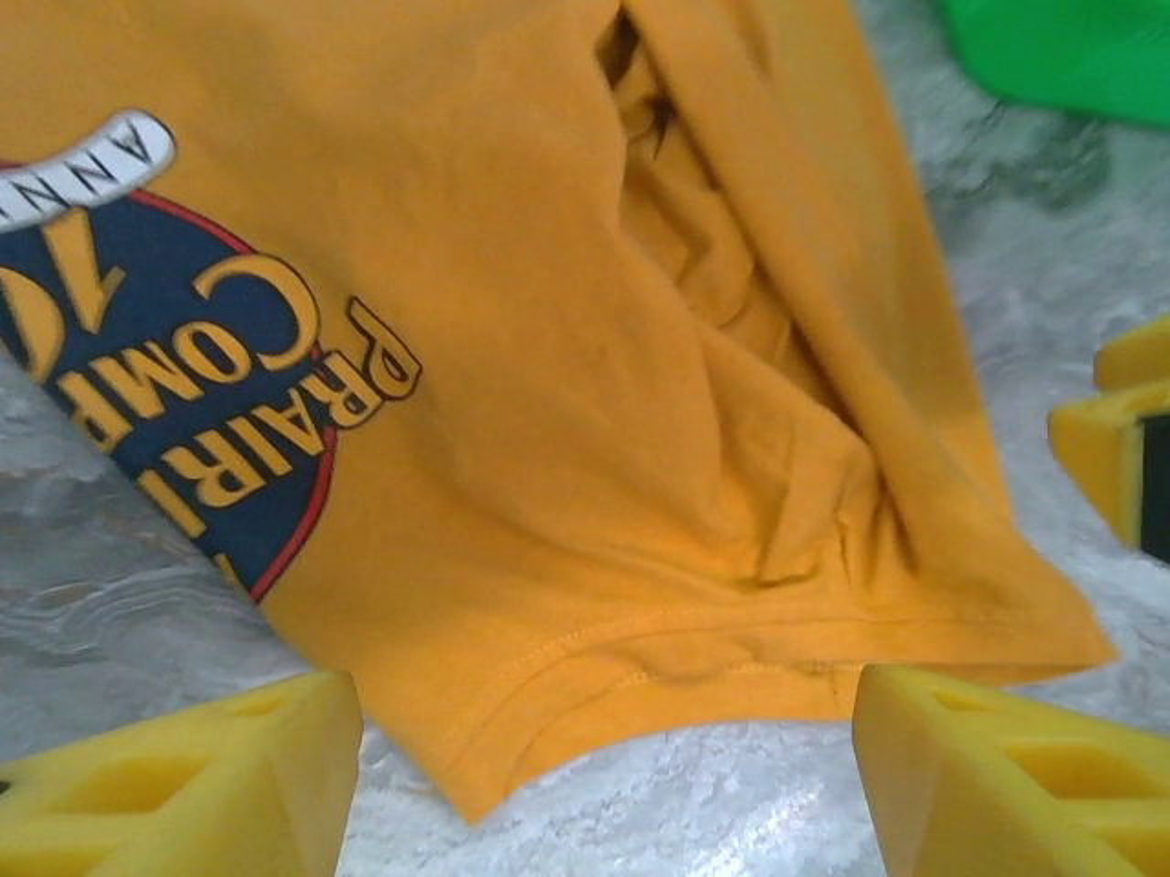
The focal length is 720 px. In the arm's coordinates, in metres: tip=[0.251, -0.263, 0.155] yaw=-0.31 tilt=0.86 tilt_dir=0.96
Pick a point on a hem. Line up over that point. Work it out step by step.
Hem: pixel (695, 649)
Going straight down, the gripper lands at: (460, 709)
Offset right in the picture: about 0.073 m
Offset up in the picture: about 0.018 m
Picture right, in the arm's axes = (cos(yaw), sin(yaw)) = (cos(-0.31), sin(-0.31)) = (0.952, -0.305)
Picture up, in the arm's axes = (-sin(yaw), cos(yaw)) = (0.305, 0.952)
Move = offset right * picture right + offset up * picture up = 0.073 * (0.952, -0.305) + 0.018 * (0.305, 0.952) = (0.075, -0.005) m
Goal = tip + move = (0.251, -0.263) + (0.075, -0.005) = (0.326, -0.268) m
Distance to move = sqrt(0.075^2 + (-0.005)^2) = 0.075 m
Lined up to begin with (within 0.02 m)? 0.075 >= 0.02, so no
